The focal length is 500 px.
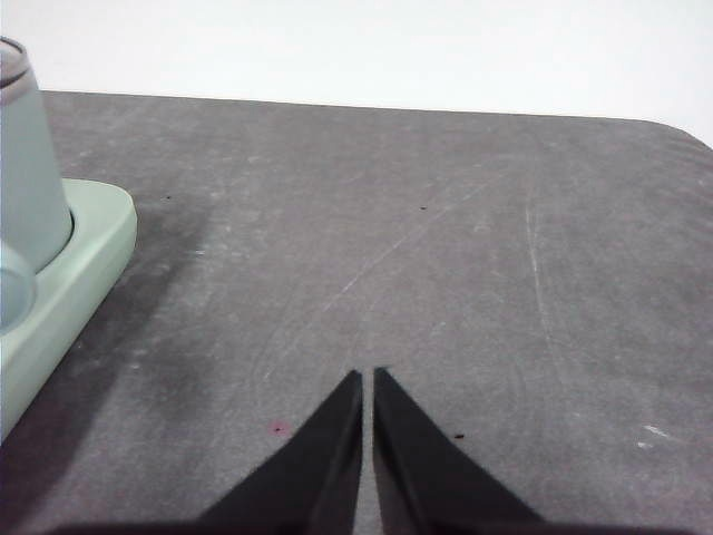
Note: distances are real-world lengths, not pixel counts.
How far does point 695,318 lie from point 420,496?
0.344 m

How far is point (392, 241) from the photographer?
1.321ft

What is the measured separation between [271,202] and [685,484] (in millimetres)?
352

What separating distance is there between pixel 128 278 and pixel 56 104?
417 mm

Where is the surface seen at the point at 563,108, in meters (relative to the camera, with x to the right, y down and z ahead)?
(0.268, -0.213, 0.684)

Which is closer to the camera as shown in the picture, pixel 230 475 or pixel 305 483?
pixel 305 483

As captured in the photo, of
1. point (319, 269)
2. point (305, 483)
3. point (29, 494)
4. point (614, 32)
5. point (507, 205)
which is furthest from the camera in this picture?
point (614, 32)

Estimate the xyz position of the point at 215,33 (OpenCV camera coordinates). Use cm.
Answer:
(-18.9, -29.4, 63.8)

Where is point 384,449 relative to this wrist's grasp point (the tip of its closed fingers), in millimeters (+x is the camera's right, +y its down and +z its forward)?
(3, 6, -26)

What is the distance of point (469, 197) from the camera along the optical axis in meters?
0.475

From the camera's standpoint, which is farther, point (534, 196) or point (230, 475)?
point (534, 196)

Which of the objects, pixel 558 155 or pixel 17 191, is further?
pixel 558 155

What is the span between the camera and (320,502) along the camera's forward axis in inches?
2.80

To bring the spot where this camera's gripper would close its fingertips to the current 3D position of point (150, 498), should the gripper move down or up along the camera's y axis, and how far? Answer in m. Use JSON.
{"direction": "down", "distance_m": 0.070}

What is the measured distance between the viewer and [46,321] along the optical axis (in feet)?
0.748

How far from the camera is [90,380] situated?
0.266m

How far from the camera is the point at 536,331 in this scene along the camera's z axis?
0.320 meters

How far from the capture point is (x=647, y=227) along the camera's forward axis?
1.460 feet

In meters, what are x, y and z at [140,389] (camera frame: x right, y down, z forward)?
(-0.117, 0.065, 0.264)

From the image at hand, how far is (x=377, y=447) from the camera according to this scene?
0.362 feet

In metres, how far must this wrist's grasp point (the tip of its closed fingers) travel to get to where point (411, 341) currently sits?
0.186

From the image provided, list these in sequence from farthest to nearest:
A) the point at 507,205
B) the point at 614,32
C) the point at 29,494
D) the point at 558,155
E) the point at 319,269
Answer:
1. the point at 614,32
2. the point at 558,155
3. the point at 507,205
4. the point at 319,269
5. the point at 29,494

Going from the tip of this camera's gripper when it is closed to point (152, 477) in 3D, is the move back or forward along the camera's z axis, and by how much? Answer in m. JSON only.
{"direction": "forward", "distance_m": 0.100}

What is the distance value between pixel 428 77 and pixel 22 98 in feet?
1.727

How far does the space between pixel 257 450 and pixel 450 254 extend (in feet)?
0.703

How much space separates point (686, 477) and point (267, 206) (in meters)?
0.345

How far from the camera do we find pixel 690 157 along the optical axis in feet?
1.970
